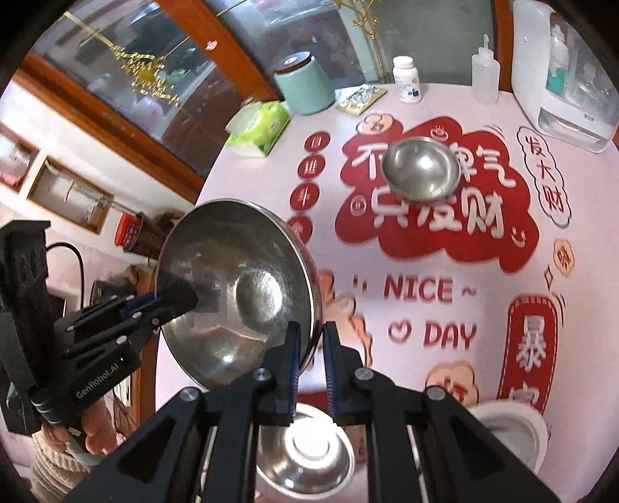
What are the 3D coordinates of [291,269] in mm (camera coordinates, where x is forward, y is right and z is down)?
(147, -11, 2)

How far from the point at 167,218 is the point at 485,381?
65.24 inches

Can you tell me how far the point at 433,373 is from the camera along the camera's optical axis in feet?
0.794

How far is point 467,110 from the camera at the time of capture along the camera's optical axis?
0.317m

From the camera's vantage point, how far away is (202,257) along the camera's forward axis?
0.517 ft

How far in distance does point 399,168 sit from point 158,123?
1.073 m

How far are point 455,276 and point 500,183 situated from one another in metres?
0.179

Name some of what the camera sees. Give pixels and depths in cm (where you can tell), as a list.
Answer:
- small bowl (422,170): 29.0 cm
- white bowl (515,433)

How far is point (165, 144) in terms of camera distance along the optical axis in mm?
848

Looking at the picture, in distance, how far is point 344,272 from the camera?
1.080 feet

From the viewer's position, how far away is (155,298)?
147 millimetres

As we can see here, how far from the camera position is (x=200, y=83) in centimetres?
109.3

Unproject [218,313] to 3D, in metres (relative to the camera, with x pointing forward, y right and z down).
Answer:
(0.167, -0.069, 0.036)

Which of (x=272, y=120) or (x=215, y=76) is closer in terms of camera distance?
(x=272, y=120)

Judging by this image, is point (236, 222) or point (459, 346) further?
point (459, 346)

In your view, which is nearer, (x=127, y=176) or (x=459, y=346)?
(x=459, y=346)

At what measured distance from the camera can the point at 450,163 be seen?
256mm

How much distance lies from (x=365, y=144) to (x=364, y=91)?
0.598ft
